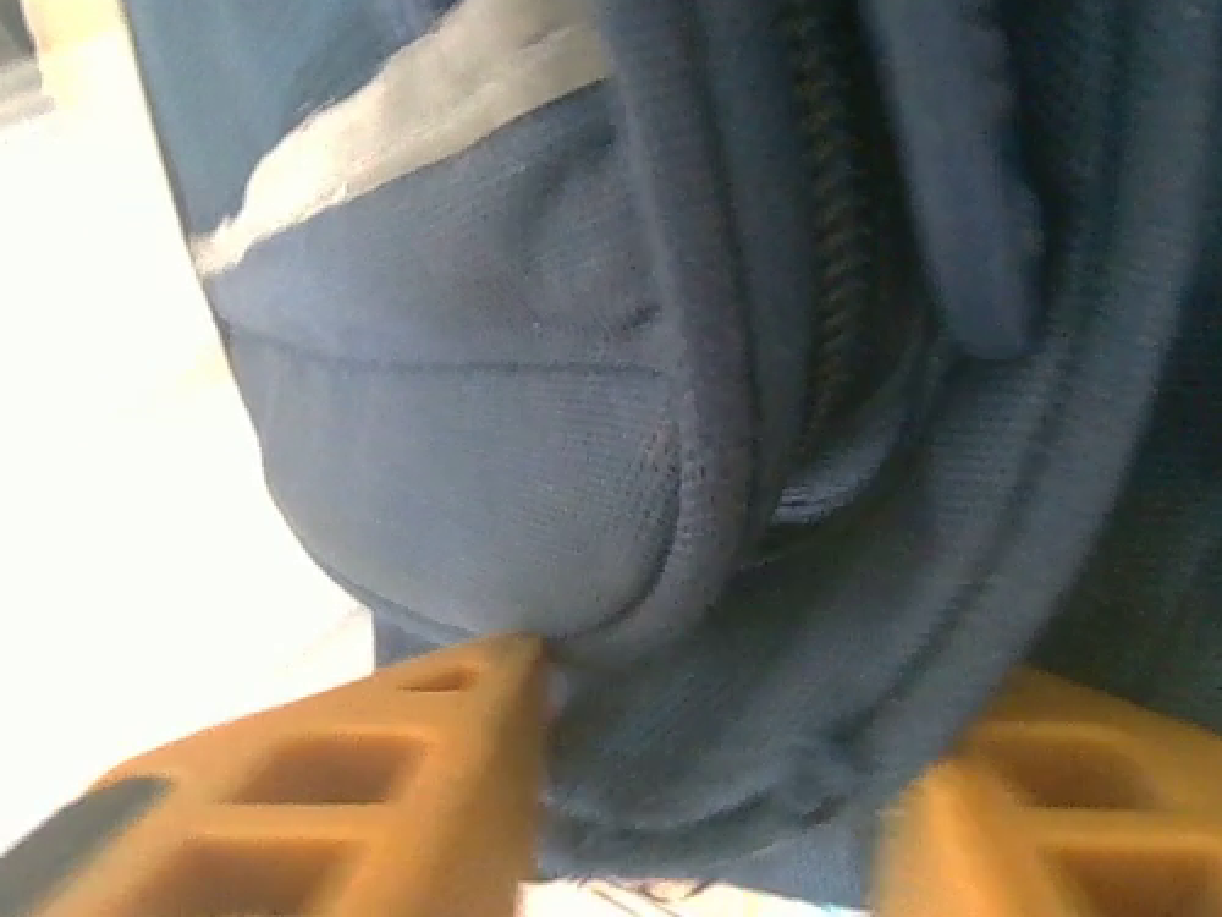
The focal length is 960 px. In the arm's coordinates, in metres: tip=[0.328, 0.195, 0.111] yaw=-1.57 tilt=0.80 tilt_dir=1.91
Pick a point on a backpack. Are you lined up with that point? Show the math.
Backpack: at (1135, 404)
Spot straight below the gripper: (718, 690)
Error right in the picture ≈ 0.022 m
Error up in the picture ≈ 0.041 m
Picture right, in the arm's axes = (cos(yaw), sin(yaw)) = (cos(-1.57), sin(-1.57)) = (0.001, -1.000)
Picture up, in the arm's axes = (-sin(yaw), cos(yaw)) = (1.000, 0.001)
Move = error right · picture right + error up · picture up = 0.022 · (0.001, -1.000) + 0.041 · (1.000, 0.001) = (0.041, -0.022) m
New position = tip + move = (0.328, 0.195) + (0.041, -0.022) = (0.369, 0.173) m
Length of the move = √(0.041² + (-0.022)²) = 0.047 m
Lined up (within 0.02 m)? 0.047 ≥ 0.02, so no
